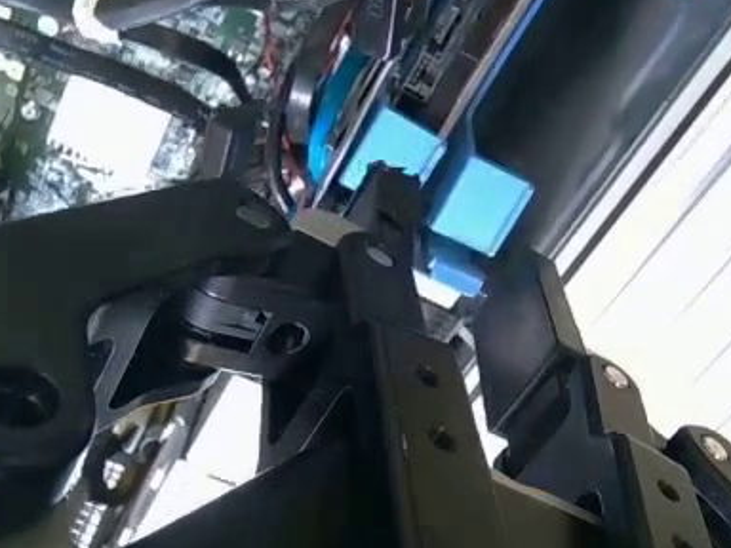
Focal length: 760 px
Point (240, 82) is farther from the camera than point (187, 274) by 14.3 centimetres.
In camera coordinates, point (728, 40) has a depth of 18.2 centimetres.
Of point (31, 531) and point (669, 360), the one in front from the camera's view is point (31, 531).
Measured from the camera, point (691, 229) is 38.9 centimetres away.
